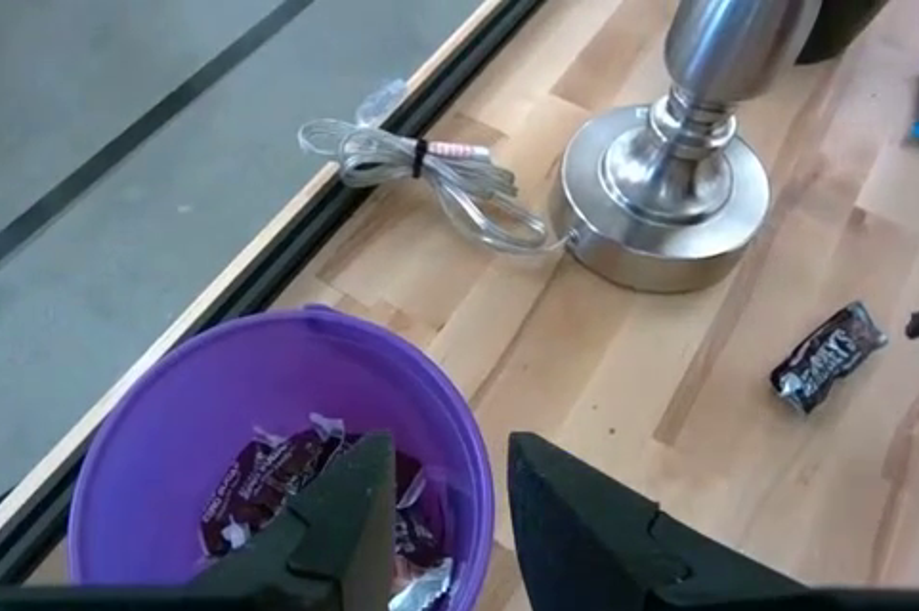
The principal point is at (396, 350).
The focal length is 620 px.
Express the dark candy bar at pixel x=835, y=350's location in a fingertip-centered frame whose axes match the camera (x right, y down, z forward). Units: centimeters.
=> [23.4, -1.9, 23.1]
